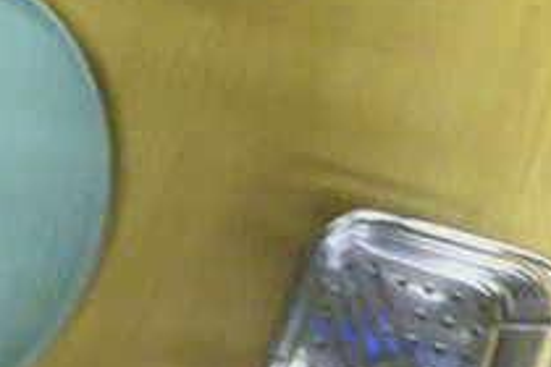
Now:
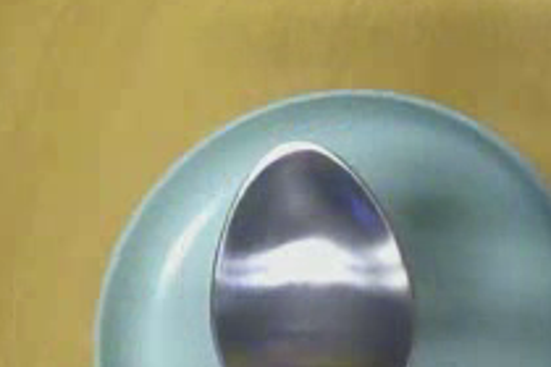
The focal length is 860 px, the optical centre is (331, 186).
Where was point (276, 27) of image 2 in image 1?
out of view
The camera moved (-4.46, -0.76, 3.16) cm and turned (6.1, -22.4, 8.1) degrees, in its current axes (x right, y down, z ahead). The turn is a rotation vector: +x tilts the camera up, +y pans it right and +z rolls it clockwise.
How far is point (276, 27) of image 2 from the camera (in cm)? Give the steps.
Match in image 1: out of view, so can't triangulate
Depth by eye ≈ 39.2 cm
